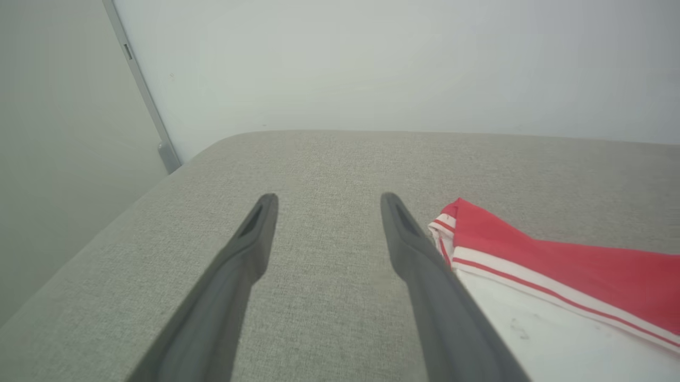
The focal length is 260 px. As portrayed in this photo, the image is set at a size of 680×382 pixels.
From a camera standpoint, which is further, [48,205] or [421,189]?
[48,205]

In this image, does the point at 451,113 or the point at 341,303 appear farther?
the point at 451,113

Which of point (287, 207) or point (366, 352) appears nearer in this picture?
point (366, 352)

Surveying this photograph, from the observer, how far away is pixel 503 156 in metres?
0.355

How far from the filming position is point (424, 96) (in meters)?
0.609

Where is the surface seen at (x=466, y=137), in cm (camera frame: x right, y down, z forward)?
(20.8, -7.1, 42.1)

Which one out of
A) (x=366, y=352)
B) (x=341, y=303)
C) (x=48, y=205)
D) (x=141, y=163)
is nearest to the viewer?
(x=366, y=352)

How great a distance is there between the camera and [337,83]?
0.633m

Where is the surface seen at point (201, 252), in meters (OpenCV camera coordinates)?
(-0.135, 0.070, 0.252)

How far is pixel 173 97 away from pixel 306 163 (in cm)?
61.2

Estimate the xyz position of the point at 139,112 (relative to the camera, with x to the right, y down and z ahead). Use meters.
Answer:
(-0.569, -0.197, 0.727)

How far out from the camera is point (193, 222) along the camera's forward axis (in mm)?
293

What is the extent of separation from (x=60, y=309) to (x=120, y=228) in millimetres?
106

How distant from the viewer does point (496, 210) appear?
262mm

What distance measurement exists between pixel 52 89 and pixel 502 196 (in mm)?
831

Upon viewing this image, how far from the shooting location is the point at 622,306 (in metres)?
0.157

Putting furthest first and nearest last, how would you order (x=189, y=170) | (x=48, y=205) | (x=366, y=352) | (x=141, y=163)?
(x=141, y=163) → (x=48, y=205) → (x=189, y=170) → (x=366, y=352)

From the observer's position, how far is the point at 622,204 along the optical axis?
25.6cm

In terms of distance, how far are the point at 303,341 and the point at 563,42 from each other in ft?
2.262

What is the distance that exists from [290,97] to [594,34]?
663mm

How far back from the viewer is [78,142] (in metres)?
0.571

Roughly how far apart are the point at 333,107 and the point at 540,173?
1.571 ft

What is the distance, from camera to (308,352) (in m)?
0.175
